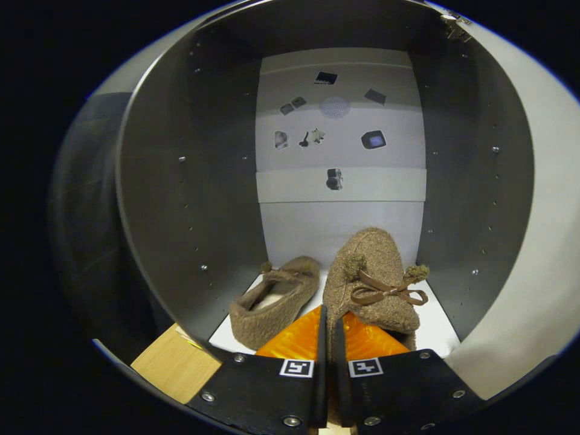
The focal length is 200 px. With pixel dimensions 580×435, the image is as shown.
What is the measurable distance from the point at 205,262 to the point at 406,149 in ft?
1.36

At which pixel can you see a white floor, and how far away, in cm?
(439, 326), 17.7 cm

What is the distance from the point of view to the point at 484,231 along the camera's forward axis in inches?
5.34

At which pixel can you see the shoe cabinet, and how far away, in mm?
(191, 181), 240 mm

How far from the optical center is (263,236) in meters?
0.44

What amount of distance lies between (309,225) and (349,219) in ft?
0.27

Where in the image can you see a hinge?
[455,27]

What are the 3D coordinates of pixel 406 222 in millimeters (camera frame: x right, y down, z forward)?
(229, 10, 345)

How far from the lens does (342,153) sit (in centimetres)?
35.0

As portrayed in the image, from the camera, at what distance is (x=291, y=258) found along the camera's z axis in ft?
1.43

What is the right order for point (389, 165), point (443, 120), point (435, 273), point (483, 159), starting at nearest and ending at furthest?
point (483, 159)
point (443, 120)
point (435, 273)
point (389, 165)

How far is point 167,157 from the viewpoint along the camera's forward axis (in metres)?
0.19

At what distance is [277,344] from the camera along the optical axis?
0.09m

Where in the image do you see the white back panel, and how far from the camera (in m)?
(342, 187), 0.364 m

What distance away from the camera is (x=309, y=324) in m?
0.11

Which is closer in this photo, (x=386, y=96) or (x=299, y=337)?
(x=299, y=337)

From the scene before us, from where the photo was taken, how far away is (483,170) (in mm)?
131

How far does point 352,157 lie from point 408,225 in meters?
0.19

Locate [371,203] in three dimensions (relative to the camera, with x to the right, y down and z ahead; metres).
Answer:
(0.155, -0.033, 0.356)

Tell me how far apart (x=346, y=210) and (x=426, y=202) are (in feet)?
0.53

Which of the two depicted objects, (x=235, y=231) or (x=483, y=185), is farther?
(x=235, y=231)
